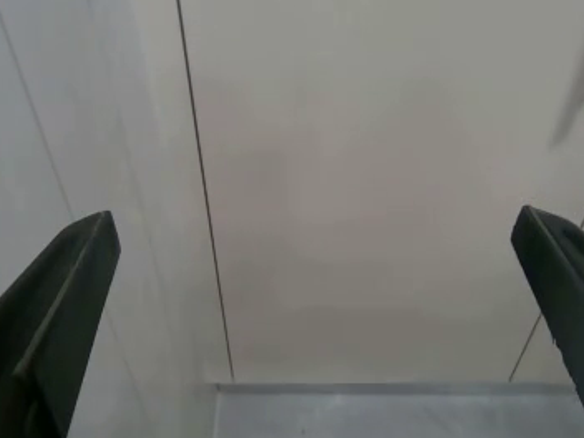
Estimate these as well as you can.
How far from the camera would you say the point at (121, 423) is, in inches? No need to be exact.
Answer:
I'd estimate 16in.
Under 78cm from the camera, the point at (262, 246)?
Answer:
yes
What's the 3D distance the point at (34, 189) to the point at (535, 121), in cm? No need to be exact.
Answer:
~43cm
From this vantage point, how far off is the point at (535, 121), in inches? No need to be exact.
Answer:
About 20in.
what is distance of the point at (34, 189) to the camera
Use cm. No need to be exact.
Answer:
Around 26cm.
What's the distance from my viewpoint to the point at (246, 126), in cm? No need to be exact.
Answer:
The depth is 49cm.
